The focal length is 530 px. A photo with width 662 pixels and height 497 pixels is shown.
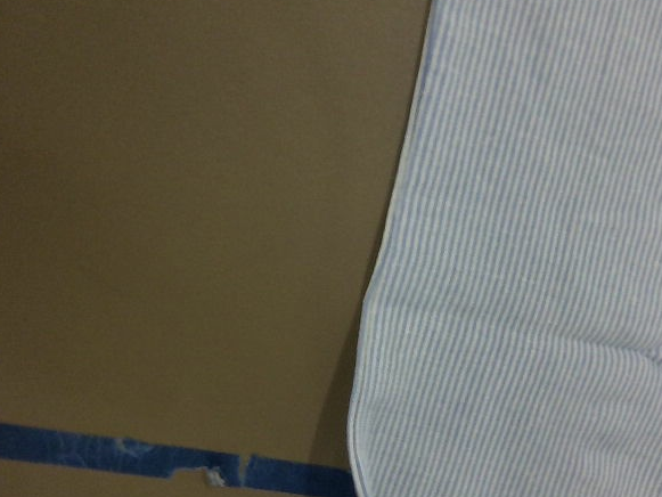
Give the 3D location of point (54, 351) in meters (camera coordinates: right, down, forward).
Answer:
(-0.073, 0.027, 0.139)

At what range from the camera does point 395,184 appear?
154 millimetres

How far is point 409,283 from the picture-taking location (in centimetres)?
15.7

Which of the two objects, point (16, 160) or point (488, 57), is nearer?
point (16, 160)

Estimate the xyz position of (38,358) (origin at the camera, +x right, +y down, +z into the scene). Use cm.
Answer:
(-7.7, 2.9, 13.9)

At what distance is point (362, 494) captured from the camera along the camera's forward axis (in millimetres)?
157

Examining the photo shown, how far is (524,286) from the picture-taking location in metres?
0.16

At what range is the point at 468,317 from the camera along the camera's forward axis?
0.16 meters

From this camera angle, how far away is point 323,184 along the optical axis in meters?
0.15

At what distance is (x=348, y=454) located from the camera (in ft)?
0.53

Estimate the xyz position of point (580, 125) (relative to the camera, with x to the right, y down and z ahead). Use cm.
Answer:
(7.6, -3.8, 16.3)

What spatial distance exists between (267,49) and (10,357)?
0.345 feet

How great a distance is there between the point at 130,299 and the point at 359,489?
86mm

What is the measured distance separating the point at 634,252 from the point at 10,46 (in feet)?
0.62

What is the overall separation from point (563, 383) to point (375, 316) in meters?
0.07

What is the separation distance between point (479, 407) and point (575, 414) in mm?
34

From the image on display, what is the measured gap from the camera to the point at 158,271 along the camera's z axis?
0.469 feet

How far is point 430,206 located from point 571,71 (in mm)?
60

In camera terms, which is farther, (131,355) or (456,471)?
(456,471)

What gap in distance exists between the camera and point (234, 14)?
139mm
